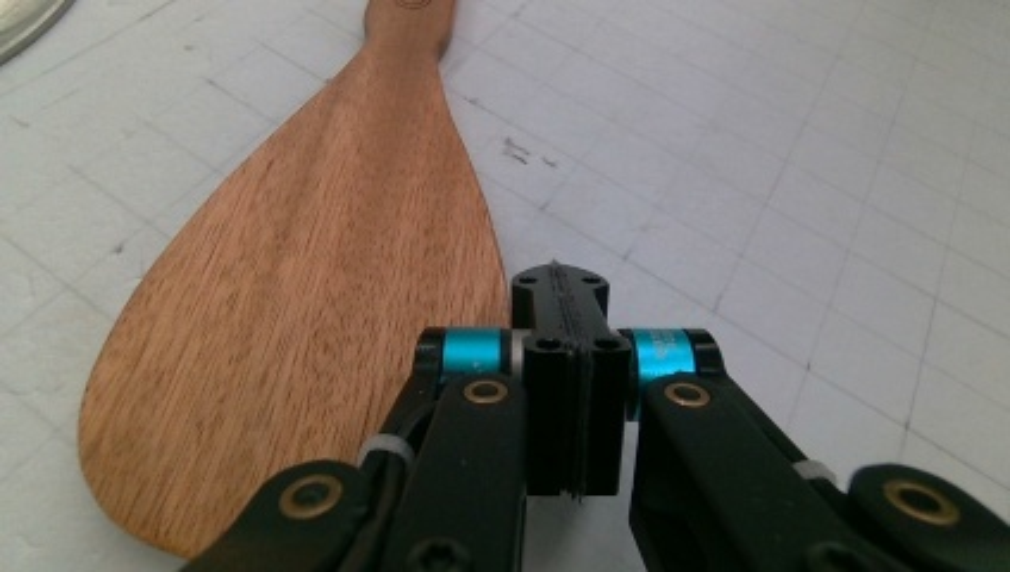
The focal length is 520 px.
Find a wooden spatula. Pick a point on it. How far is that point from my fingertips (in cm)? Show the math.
Where the fingertips would meet: at (552, 314), depth: about 11.2 cm
Wooden spatula: at (334, 253), depth: about 11.3 cm
Ahead = object depth - fingertip depth = 11.3 - 11.2 = 0.1 cm
Right of the fingertips: about -4.8 cm
Down from the fingertips: about -1.3 cm
Distance = sqrt(ahead^2 + right^2 + down^2) = sqrt(0.1^2 + (-4.8)^2 + (-1.3)^2) = 5.0 cm
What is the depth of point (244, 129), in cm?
13.1
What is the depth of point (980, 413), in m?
0.118
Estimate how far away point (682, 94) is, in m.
0.157
